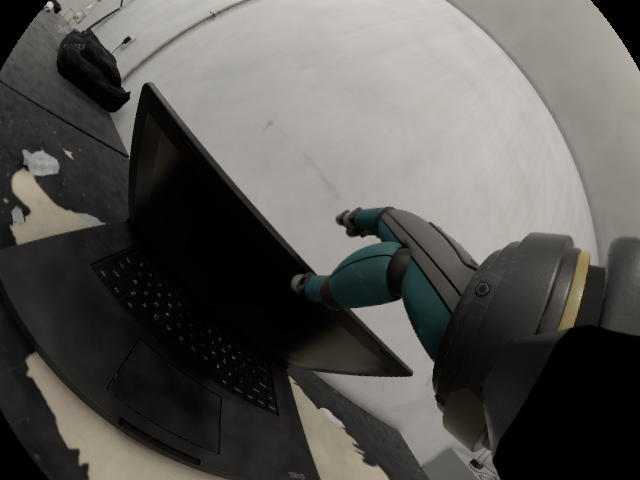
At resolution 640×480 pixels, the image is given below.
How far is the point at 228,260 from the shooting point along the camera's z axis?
0.179m

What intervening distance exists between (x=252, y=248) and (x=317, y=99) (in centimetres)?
54.6

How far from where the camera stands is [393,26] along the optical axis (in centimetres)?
57.3

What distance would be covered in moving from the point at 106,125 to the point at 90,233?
1.668ft

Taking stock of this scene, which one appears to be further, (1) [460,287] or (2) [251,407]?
(2) [251,407]

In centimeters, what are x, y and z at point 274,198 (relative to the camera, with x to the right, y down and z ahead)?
(-10.8, -9.9, 50.4)

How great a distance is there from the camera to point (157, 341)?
162 millimetres

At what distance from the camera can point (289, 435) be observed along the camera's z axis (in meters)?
0.195

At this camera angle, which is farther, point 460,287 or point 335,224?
point 335,224

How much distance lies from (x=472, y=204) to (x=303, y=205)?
525 millimetres

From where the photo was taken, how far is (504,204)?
58.6cm

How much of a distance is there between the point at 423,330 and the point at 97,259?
11.20 inches

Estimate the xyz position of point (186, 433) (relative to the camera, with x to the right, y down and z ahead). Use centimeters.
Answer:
(-10.9, 15.7, 10.3)

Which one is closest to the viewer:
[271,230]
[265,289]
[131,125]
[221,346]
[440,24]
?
[271,230]

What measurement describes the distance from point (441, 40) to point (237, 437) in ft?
4.552

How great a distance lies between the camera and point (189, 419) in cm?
11.8

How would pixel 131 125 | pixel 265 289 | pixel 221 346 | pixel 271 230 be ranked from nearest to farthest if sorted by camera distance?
pixel 271 230, pixel 265 289, pixel 221 346, pixel 131 125

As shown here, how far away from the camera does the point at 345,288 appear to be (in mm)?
89

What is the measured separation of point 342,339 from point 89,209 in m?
0.378

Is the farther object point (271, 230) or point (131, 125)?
point (131, 125)

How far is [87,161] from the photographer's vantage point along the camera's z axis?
0.703 feet

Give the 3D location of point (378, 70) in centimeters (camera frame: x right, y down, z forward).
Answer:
(19.3, -55.9, 55.0)

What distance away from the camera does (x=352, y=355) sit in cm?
21.4
